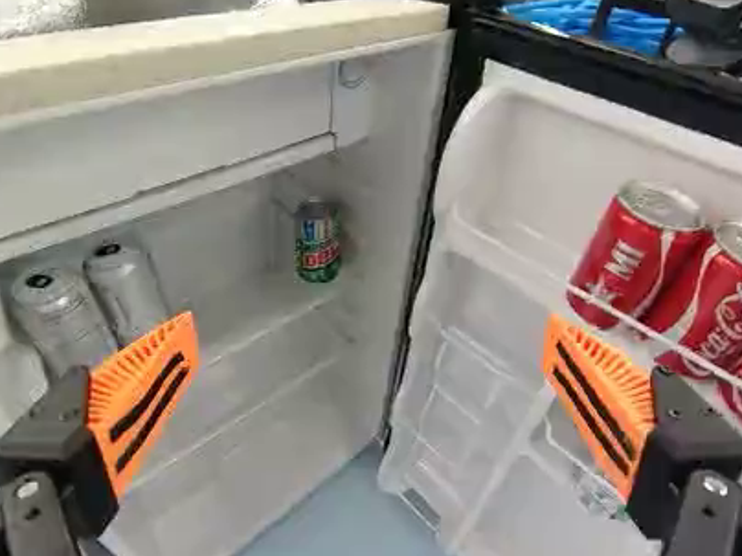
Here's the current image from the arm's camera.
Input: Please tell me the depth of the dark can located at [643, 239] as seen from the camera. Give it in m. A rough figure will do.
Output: ~0.28m
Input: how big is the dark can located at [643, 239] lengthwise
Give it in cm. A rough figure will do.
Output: ~9cm
